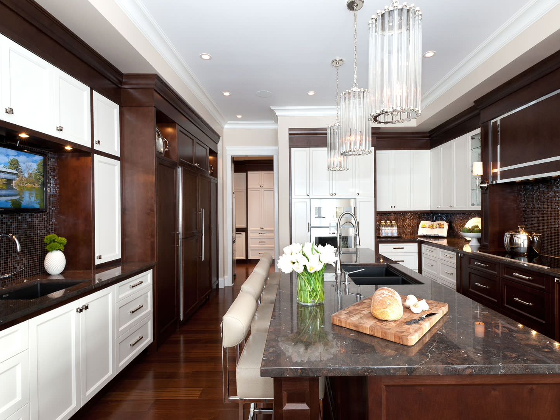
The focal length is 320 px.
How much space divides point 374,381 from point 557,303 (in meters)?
2.18

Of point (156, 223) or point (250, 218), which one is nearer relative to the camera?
point (156, 223)

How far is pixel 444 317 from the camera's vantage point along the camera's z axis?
1.31m

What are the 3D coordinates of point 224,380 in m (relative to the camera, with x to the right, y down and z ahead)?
(-0.29, 0.88, 1.65)

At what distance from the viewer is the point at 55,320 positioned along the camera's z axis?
1.83 meters

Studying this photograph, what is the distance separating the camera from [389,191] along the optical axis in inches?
210

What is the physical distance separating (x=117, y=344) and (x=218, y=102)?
346cm

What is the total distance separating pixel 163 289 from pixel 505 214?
12.7ft

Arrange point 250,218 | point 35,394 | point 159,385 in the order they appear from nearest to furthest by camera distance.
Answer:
1. point 35,394
2. point 159,385
3. point 250,218

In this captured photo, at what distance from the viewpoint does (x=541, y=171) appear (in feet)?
9.06

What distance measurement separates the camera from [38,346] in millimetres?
1709

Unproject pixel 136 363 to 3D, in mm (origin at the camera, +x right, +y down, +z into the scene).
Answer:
(-1271, 1362, 2866)

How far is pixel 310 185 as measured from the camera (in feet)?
16.2

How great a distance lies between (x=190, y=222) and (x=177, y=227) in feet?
1.41

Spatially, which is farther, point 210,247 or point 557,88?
point 210,247

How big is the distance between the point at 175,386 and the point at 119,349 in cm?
52

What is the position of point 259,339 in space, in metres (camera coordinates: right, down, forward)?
(-0.12, 0.78, 1.90)

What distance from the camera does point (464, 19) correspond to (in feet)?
8.46

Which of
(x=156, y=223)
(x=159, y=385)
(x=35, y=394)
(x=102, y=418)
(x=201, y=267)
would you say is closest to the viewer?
(x=35, y=394)

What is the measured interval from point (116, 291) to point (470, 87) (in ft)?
13.0

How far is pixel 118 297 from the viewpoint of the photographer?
97.9 inches

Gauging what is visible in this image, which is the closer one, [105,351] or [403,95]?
[403,95]

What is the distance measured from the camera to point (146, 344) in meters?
2.95
